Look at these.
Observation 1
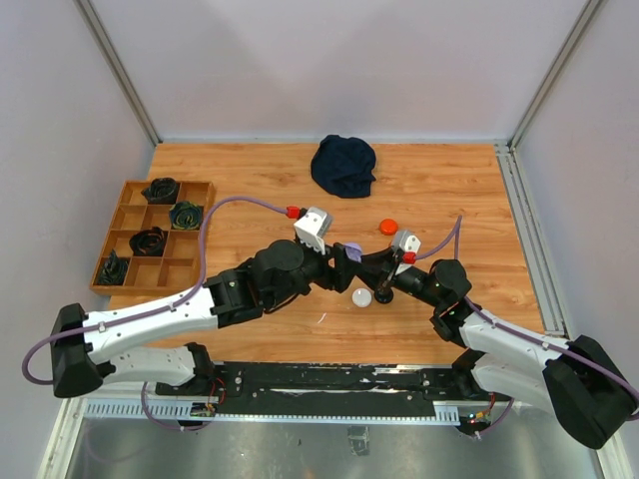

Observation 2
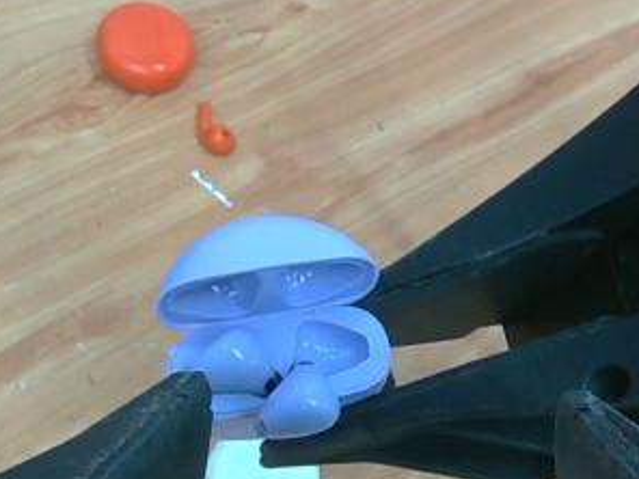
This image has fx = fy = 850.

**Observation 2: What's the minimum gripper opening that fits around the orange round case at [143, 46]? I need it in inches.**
~1.9 inches.

